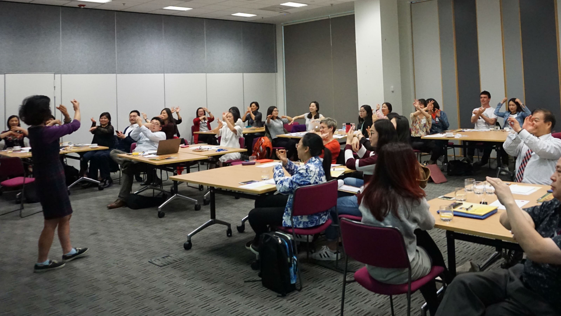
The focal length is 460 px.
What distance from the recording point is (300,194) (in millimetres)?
3484

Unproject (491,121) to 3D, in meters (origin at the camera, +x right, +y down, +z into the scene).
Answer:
(3.88, -0.67, 8.46)

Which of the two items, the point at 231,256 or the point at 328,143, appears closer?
the point at 231,256

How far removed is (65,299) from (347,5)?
919 centimetres

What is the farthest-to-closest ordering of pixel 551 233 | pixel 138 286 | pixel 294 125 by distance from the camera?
1. pixel 294 125
2. pixel 138 286
3. pixel 551 233

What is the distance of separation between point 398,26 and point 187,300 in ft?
29.9

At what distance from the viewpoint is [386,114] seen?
757 cm

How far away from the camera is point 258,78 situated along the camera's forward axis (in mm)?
12797

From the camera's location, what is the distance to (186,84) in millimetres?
11305

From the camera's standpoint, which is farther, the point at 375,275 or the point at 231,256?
the point at 231,256

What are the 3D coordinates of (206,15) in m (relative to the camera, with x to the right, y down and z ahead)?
(-1.80, -3.47, 11.21)

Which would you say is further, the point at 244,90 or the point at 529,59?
the point at 244,90

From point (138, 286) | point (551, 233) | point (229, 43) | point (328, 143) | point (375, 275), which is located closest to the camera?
point (551, 233)

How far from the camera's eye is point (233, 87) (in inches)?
482

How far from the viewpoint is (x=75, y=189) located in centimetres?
801

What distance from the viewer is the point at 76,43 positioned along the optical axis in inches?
377

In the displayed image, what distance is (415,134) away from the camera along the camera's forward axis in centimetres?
836

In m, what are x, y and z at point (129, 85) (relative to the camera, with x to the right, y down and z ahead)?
(-3.41, -1.63, 10.37)

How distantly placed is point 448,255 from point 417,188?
642 mm

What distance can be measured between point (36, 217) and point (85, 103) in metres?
4.14

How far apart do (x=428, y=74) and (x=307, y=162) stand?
777 cm

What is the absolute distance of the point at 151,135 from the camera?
7164 millimetres

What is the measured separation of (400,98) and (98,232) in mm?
7712
